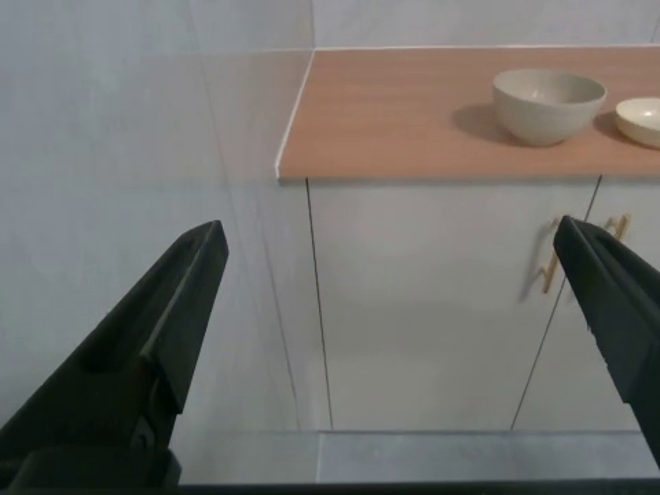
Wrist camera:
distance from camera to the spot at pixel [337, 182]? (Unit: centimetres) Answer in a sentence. The spot at pixel [337, 182] sits 57.1 cm from the camera.
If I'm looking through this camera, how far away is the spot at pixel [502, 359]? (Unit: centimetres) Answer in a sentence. The camera sees the spot at pixel [502, 359] at a depth of 80.7 cm.
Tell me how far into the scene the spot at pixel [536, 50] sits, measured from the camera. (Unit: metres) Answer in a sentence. The spot at pixel [536, 50] lies at roughly 0.970 m from the camera.
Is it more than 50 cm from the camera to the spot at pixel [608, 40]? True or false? true
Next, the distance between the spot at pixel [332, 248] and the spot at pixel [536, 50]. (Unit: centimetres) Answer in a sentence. The 3D distance between the spot at pixel [332, 248] and the spot at pixel [536, 50] comes to 71.9 cm.
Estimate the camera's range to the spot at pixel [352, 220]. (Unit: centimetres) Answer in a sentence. The camera is separated from the spot at pixel [352, 220] by 61.0 cm.
